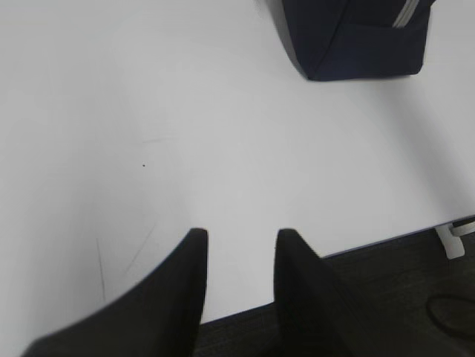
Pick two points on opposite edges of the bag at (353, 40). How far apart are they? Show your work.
Real span ≈ 14.6 cm
Opposite edges: (292, 40), (425, 40)
Span in the image = 425 − 292 = 133 px
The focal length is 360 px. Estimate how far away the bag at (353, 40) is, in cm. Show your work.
Depth = focal length × real span / span in the image = 360 × 14.6 / 133 = 39.5 cm
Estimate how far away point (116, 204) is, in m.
0.354
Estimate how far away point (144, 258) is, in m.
0.333
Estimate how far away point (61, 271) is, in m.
0.326
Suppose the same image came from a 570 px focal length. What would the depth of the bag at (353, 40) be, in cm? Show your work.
Depth = focal length × real span / span in the image = 570 × 14.6 / 133 = 62.6 cm
